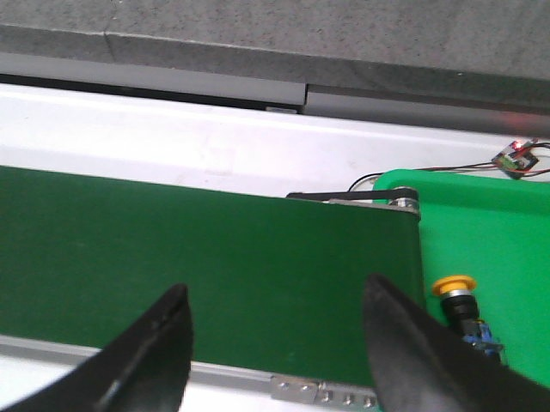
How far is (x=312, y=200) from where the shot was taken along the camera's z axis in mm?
373

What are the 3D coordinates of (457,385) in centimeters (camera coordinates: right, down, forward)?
(2.8, 2.9, 6.5)

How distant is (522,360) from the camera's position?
0.361 meters

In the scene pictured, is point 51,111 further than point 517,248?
Yes

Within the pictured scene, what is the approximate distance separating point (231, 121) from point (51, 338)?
12.14 inches

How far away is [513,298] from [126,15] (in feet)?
1.615

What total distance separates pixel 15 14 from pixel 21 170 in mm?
211

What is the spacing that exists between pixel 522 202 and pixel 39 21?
55.0 centimetres

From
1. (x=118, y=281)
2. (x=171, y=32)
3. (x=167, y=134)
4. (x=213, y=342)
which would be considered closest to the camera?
(x=213, y=342)

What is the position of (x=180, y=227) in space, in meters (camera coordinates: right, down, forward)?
(-0.077, 0.027, 0.353)

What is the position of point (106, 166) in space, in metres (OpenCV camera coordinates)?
(-0.184, -0.033, 0.472)

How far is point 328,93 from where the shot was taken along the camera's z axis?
1.668ft

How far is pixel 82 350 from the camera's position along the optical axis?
30.0 centimetres

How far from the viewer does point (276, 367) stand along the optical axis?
291 millimetres

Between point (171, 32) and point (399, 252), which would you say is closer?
point (399, 252)

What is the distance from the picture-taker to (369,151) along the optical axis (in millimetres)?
494

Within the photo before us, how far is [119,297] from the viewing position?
0.318 meters

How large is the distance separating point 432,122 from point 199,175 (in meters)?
0.291

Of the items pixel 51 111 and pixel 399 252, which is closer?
pixel 399 252

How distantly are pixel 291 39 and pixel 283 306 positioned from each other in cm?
29.2

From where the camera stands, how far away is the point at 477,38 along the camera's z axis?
47.0 centimetres

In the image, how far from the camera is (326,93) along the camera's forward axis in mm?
509

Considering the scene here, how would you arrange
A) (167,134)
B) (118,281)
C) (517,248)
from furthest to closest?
1. (167,134)
2. (517,248)
3. (118,281)
